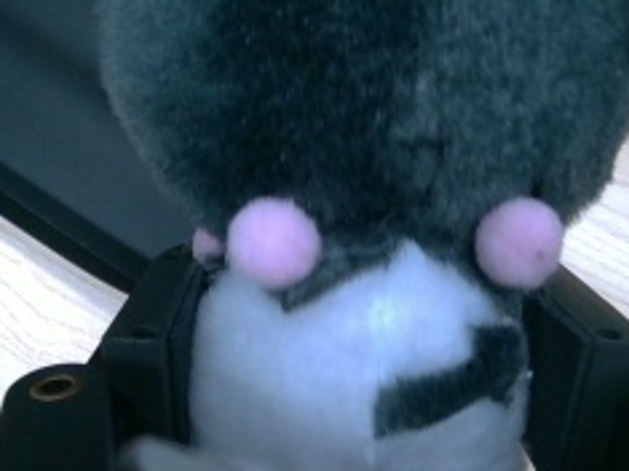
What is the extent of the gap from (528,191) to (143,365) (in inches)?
2.11

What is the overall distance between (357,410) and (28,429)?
0.123 feet

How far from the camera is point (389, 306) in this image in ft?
0.238

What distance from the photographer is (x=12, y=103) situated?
0.704 ft

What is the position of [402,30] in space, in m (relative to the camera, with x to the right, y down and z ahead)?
(0.010, -0.022, 0.065)

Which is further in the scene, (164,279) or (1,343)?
(1,343)

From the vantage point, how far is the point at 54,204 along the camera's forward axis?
8.33 inches

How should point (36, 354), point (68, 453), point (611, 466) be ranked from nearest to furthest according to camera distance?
point (68, 453) < point (611, 466) < point (36, 354)

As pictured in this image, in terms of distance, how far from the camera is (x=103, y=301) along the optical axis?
0.209m

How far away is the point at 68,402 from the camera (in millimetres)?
66

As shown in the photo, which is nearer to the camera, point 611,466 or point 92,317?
point 611,466

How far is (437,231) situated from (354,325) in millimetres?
16

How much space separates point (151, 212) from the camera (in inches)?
8.31

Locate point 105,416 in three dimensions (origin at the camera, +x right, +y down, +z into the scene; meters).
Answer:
(-0.023, 0.020, 0.064)

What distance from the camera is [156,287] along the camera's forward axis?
0.087 m

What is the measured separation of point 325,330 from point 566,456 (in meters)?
0.038

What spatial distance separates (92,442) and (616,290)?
0.199m

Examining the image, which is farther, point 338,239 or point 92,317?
point 92,317

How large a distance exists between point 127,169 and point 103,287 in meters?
0.044

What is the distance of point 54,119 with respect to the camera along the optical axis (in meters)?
0.214

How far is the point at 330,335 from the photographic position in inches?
2.85

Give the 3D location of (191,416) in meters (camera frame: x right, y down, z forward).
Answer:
(-0.017, 0.025, 0.080)

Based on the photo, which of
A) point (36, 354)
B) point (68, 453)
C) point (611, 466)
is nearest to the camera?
point (68, 453)
